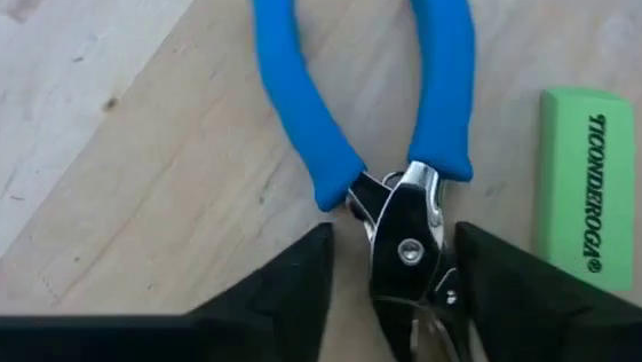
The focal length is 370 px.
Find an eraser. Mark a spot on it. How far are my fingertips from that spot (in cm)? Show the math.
Where the fingertips would meet: pixel (392, 236), depth: about 11.0 cm
Eraser: pixel (585, 245), depth: about 8.8 cm
Forward = object depth - fingertip depth = 8.8 - 11.0 = -2.2 cm
Right of the fingertips: about 4.4 cm
Down from the fingertips: about -0.1 cm
Straight-line distance = sqrt(forward^2 + right^2 + down^2) = sqrt((-2.2)^2 + 4.4^2 + (-0.1)^2) = 4.9 cm
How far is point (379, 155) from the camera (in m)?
0.101
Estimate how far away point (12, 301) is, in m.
0.104
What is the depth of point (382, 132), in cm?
10.2
